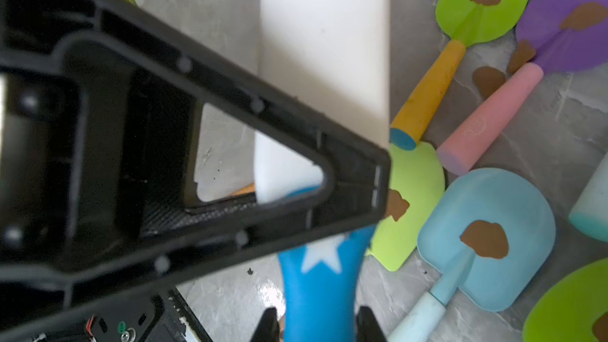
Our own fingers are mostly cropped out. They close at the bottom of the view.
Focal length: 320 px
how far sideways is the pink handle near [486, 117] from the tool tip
12.5cm to the right
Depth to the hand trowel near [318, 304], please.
7.4cm
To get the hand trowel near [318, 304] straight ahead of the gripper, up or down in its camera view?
up
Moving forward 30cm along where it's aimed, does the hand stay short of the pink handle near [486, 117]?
no
